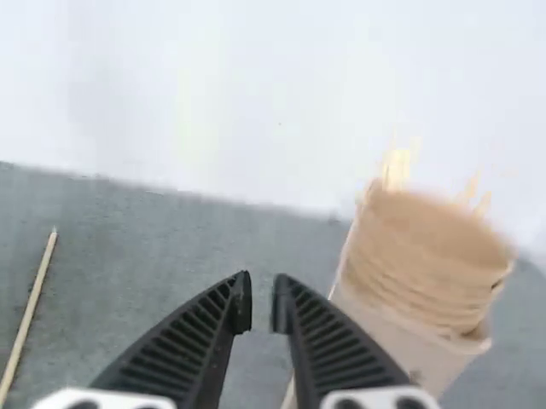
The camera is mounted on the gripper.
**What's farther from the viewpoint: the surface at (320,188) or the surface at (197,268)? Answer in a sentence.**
Seen from the camera, of the surface at (320,188) and the surface at (197,268) the further one is the surface at (320,188).

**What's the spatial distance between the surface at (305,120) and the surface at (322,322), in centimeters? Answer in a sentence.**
A straight line from the surface at (305,120) to the surface at (322,322) would be 43.5 cm long.

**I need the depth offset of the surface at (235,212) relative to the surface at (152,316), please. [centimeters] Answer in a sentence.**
Along the viewing axis, the surface at (235,212) lies beyond the surface at (152,316) by 14.7 cm.

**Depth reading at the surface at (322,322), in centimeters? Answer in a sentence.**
The camera sees the surface at (322,322) at a depth of 10.1 cm.

